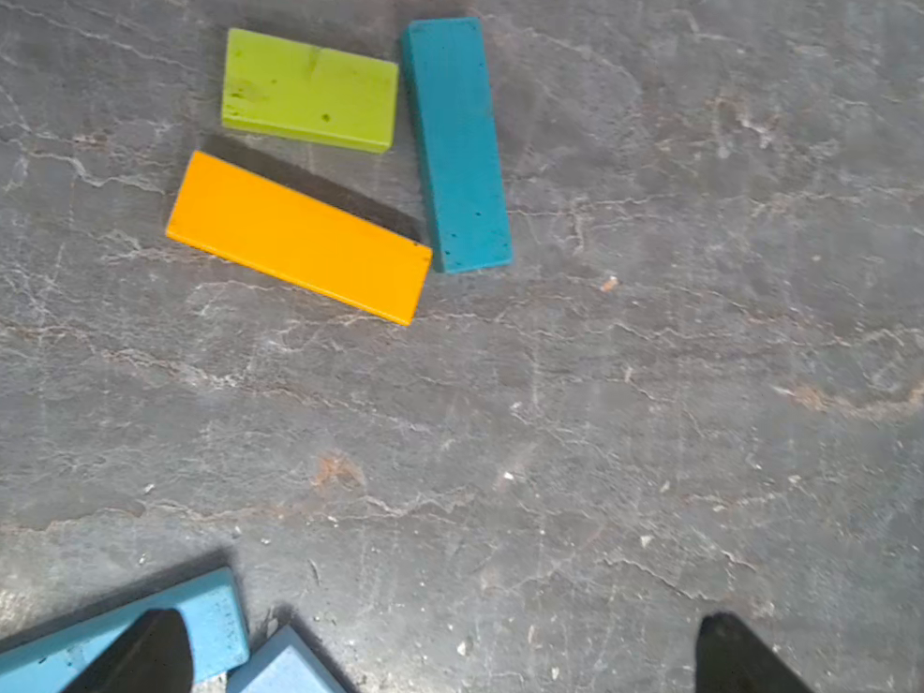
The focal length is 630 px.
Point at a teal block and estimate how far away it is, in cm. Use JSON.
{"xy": [442, 43], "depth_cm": 23.9}
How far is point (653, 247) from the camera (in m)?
0.285
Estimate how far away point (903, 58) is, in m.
0.331
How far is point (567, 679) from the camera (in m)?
0.277
